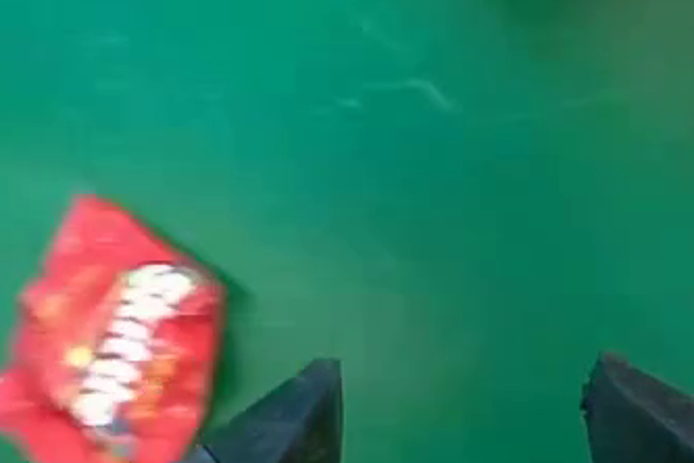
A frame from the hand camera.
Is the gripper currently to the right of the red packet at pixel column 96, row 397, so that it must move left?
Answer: yes
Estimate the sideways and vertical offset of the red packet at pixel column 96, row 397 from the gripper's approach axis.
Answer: 9.6cm to the left, 4.3cm down
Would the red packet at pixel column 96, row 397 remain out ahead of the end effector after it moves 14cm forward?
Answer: no
